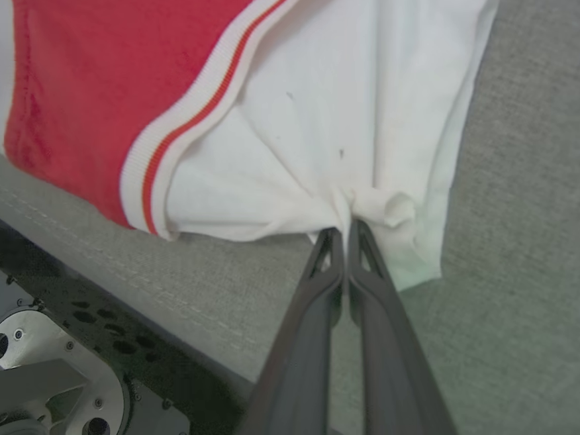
pixel 173,106 depth from viewpoint (inches)	6
viewer distance to pixel 287,93 (inches)	5
distance camera to pixel 559,82 (inches)	4
sensor-to-pixel 514,8 distance (inches)	4
pixel 547,22 z-depth (inches)	4
pixel 294,74 observed depth (inches)	5
pixel 503,90 camera range (inches)	4
